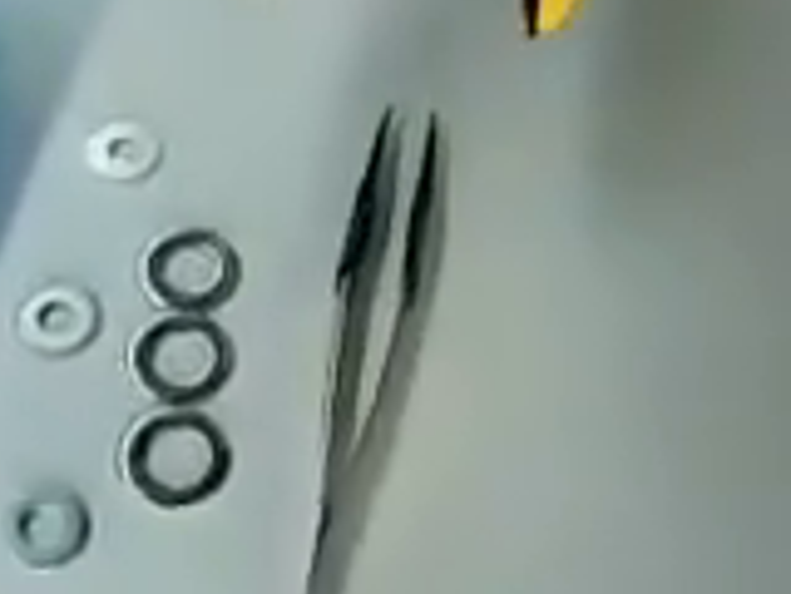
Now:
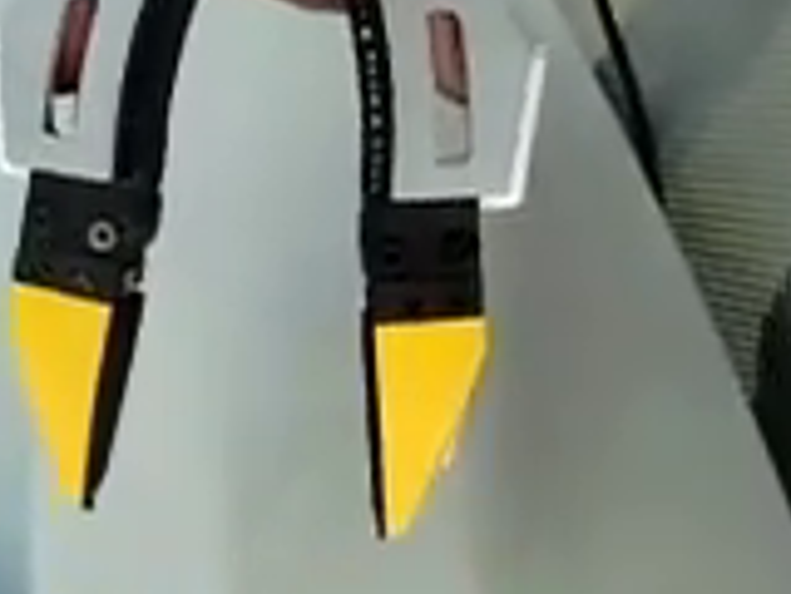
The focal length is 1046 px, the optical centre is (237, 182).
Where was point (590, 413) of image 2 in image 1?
[715, 87]
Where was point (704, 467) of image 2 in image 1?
out of view
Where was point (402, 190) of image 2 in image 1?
out of view
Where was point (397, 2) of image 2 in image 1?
out of view
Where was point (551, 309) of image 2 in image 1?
out of view
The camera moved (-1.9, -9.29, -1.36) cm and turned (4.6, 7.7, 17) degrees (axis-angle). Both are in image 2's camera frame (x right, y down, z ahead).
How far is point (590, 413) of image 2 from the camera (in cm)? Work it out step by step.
In image 1: (715, 87)
Lens distortion: too large to triangulate
Depth by eye ≈ 26.1 cm
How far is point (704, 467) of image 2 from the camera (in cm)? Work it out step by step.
In image 1: out of view, so can't triangulate
Depth by eye ≈ 24.7 cm
